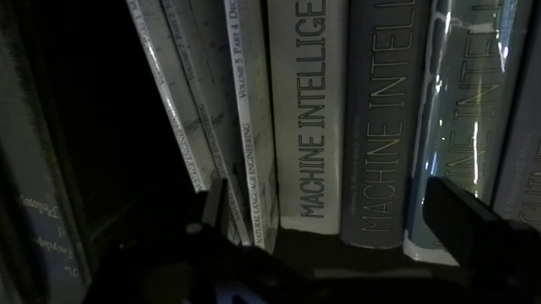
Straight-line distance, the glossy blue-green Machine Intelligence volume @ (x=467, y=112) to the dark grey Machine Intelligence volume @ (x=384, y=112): 4.1 cm.
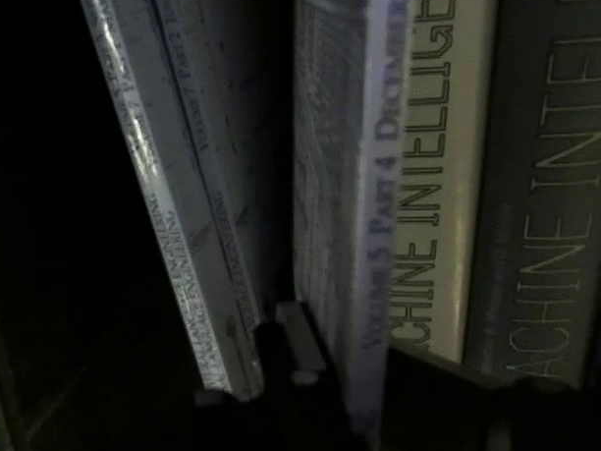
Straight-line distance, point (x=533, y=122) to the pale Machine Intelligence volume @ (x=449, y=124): 2.2 cm.
